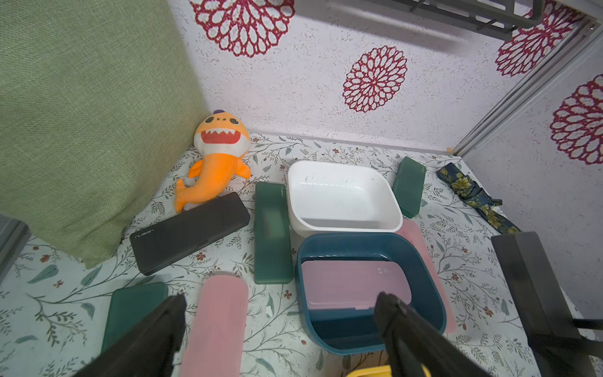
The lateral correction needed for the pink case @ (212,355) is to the left.
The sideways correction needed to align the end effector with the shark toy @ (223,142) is 12.8 centimeters left.
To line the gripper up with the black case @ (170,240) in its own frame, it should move 19.5 centimeters left and 14.8 centimeters down.
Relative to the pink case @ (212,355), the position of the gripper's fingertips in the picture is higher.
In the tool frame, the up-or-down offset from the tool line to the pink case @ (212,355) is 24.0 centimeters down.
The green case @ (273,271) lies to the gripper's left.
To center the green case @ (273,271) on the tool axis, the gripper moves 2.4 centimeters left and 19.9 centimeters down.
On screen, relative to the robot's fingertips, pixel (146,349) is lower.
